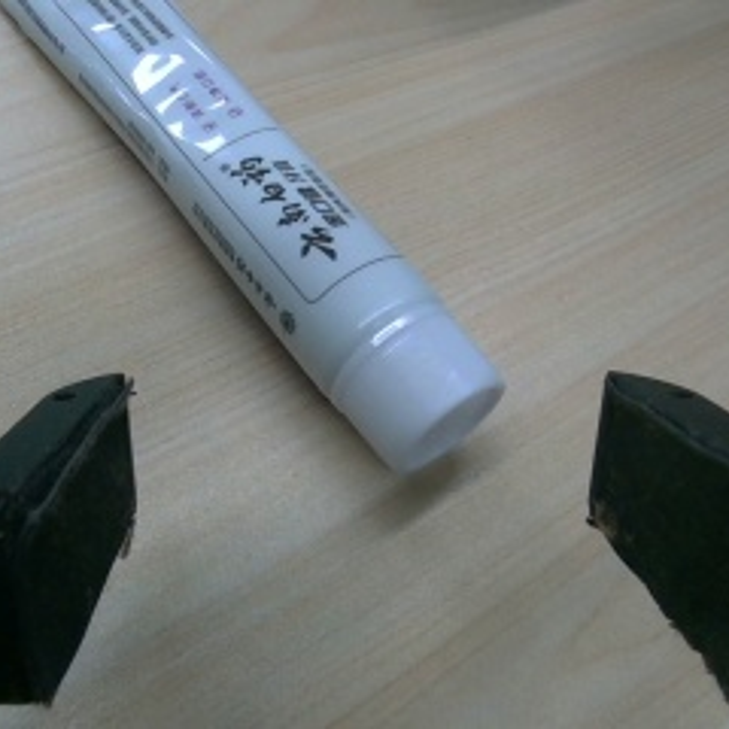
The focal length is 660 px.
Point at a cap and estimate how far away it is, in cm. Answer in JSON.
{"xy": [417, 387], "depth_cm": 11.8}
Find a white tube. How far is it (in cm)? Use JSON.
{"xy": [359, 320], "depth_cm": 12.2}
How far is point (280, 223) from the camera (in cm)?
13.1
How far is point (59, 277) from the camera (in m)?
0.151
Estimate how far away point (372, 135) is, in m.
0.186
